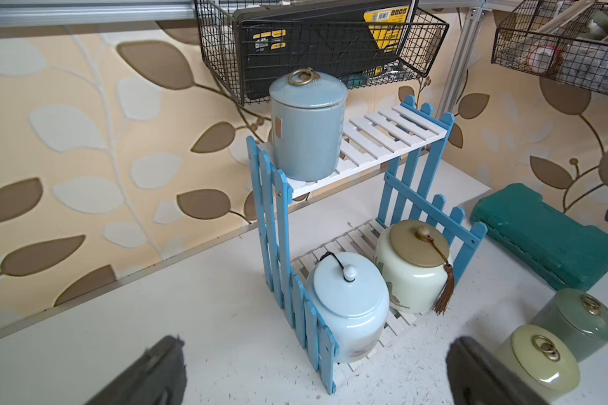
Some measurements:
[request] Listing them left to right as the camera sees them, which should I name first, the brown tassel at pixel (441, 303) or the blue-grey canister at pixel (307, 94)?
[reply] the blue-grey canister
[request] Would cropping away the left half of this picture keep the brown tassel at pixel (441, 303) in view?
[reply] yes
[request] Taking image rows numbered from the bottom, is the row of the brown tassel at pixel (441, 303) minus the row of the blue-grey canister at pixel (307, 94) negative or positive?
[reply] negative
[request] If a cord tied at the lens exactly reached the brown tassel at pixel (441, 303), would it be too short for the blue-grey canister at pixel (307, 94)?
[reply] no
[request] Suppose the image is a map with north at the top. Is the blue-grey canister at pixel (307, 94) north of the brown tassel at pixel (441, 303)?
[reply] yes
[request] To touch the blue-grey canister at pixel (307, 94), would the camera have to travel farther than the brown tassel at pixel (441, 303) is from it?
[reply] no
